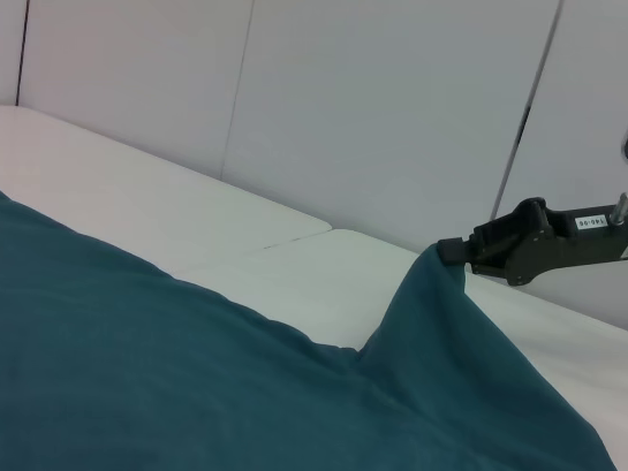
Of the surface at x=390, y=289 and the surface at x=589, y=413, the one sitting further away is the surface at x=390, y=289.
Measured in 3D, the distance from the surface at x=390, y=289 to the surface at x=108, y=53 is 61.0 centimeters.
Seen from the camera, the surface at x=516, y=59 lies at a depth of 79.6 centimeters.
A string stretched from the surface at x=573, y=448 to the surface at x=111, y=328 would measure 32.0 centimeters.
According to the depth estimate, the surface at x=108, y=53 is 106.1 centimeters from the camera.
